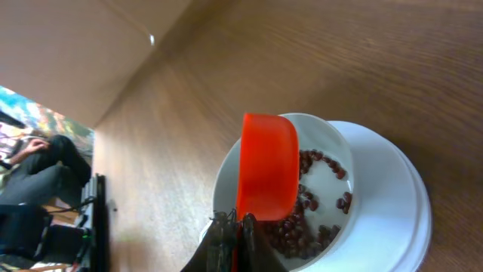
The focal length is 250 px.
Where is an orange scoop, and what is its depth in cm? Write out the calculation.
Position in the image: (269, 148)
Opposite edges: (265, 219), (272, 115)
Apparent span = sqrt((272 - 265)^2 + (219 - 115)^2) = 104 px
Actual span: about 5.0 cm
Depth = focal length * actual span / apparent span = 250 * 5.0 / 104 = 12.0 cm
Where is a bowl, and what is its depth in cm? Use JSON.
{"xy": [319, 136], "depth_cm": 19.7}
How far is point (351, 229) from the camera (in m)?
0.17
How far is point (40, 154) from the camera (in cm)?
163.6
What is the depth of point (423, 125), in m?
0.21
